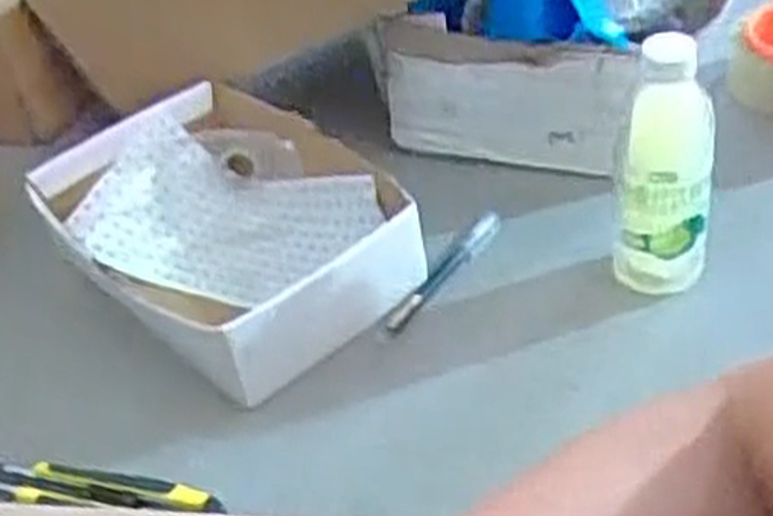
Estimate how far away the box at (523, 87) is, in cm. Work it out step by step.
Opposite edges: (383, 77), (626, 118)
Actual size ≈ 17.5 cm
Size in pixels = √((626 - 383)² + (118 - 77)²) = 246 px
Focal length ≈ 1180 px
Distance = focal length × actual size / size in pixels = 1180 × 17.5 / 246 = 83.9 cm
